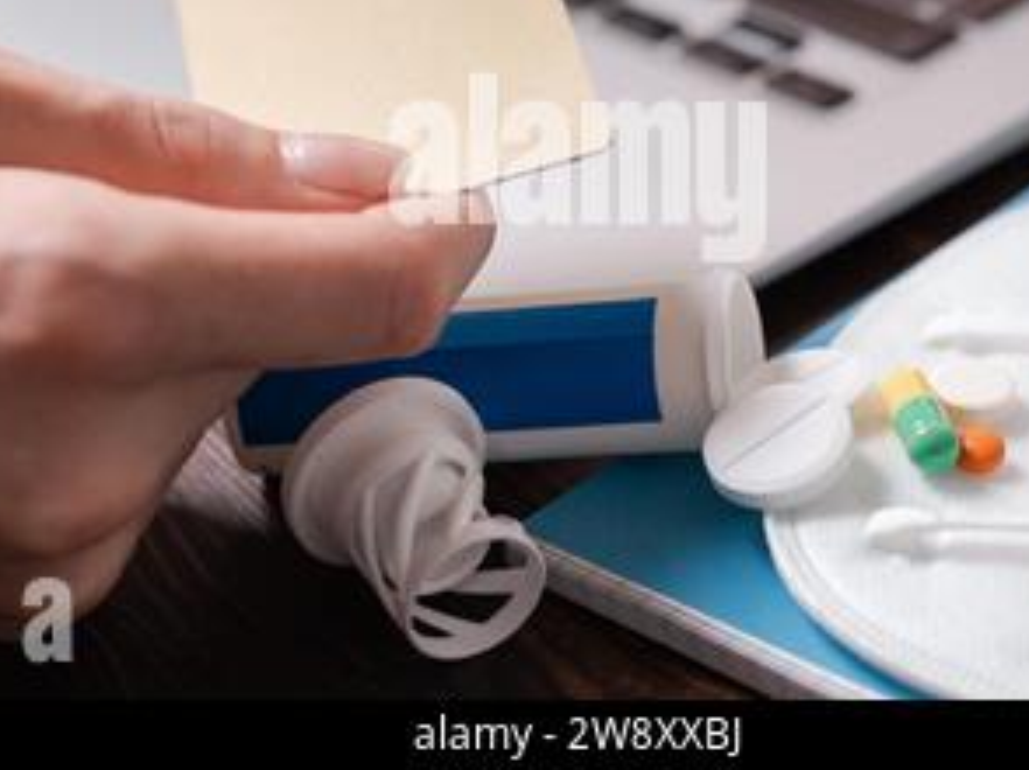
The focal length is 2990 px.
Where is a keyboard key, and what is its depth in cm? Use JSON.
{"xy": [852, 19], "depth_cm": 54.0}
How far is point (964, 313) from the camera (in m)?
0.459
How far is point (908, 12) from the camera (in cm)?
54.6
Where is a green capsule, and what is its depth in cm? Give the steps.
Position in the image: (922, 421)
Edges: (897, 372), (946, 470)
Size in the image = √((946 - 897)² + (470 - 372)²) = 110 px
True size ≈ 1.6 cm
Distance = focal length × true size / size in the image = 2990 × 1.6 / 110 = 43.5 cm
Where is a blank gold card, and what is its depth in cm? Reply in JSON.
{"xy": [400, 36], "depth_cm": 46.2}
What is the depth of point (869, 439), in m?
0.435
